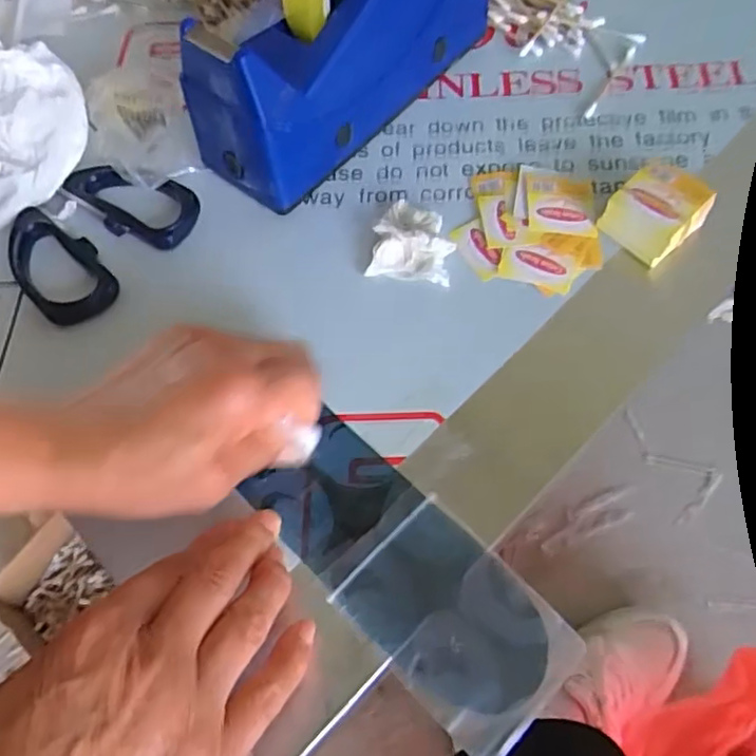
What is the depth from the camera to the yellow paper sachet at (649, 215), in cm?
36.5
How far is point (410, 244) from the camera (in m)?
0.36
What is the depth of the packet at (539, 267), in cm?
36.2
